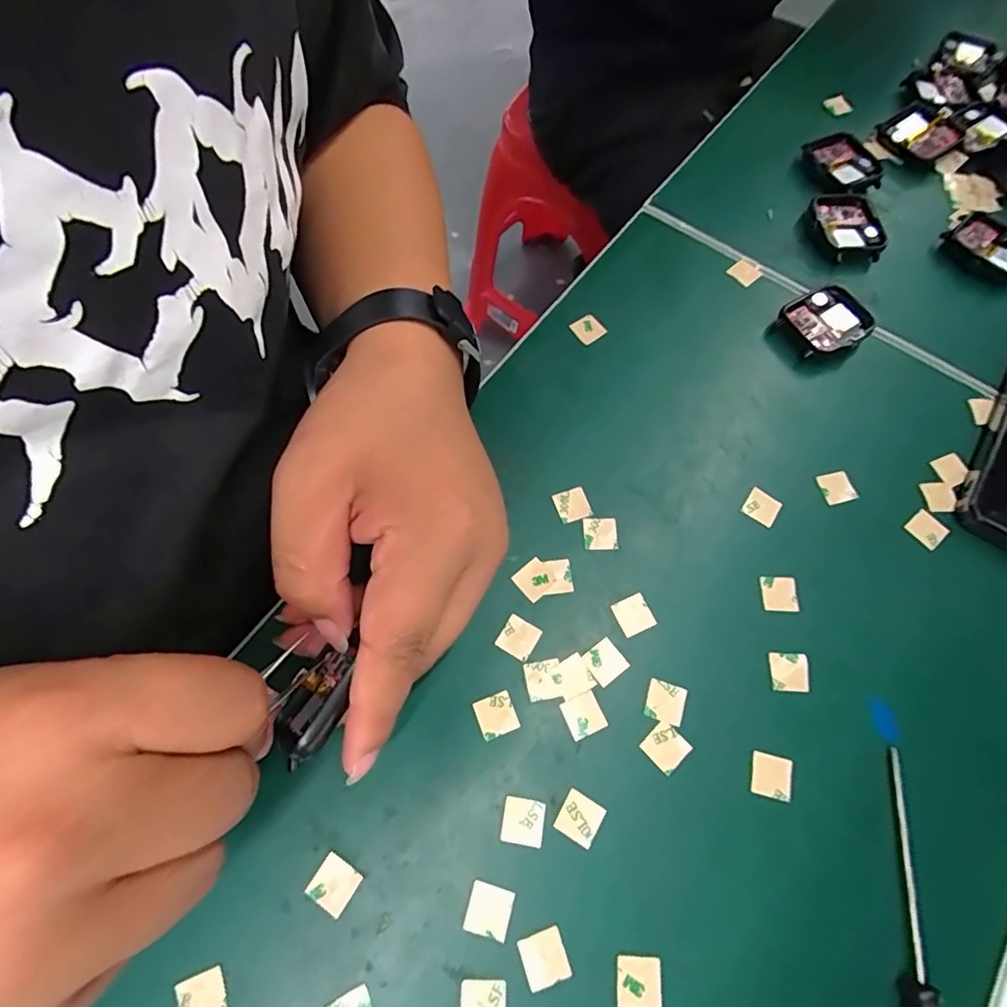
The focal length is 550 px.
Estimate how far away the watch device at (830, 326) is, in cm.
29.6
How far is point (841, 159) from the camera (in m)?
0.34
